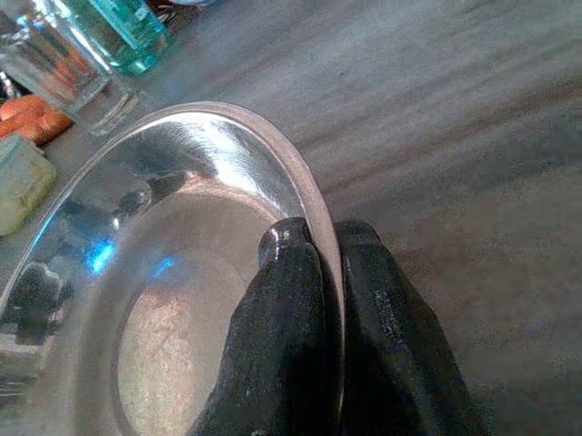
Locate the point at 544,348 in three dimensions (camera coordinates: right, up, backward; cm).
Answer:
(5.1, -2.7, -7.4)

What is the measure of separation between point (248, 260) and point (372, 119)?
2.79 inches

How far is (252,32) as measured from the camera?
26.6 cm

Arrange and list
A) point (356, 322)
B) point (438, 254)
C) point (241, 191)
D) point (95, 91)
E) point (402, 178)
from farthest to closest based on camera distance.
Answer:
point (95, 91) → point (241, 191) → point (402, 178) → point (438, 254) → point (356, 322)

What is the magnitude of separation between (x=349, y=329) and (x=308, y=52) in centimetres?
17.4

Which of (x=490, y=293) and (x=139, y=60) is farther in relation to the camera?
(x=139, y=60)

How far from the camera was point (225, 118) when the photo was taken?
0.123 metres

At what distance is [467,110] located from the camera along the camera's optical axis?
0.118 m

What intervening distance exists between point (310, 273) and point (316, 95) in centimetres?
11.8

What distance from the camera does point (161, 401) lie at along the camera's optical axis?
0.132 meters

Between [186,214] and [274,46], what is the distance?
129mm

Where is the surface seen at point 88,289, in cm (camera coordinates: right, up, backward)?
(-9.6, -3.6, -17.3)

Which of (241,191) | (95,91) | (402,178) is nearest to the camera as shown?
(402,178)

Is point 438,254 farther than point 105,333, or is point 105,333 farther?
point 105,333

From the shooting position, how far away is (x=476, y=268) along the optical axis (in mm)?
88

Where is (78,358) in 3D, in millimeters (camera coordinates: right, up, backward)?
(-94, -64, -161)

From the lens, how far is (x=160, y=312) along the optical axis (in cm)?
15.3

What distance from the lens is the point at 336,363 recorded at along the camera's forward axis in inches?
2.67

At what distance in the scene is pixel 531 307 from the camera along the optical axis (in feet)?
0.258

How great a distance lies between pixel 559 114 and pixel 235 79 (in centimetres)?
17.9

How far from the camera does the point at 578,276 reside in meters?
0.077

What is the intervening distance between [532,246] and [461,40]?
91 millimetres

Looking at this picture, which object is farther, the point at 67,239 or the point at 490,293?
the point at 67,239
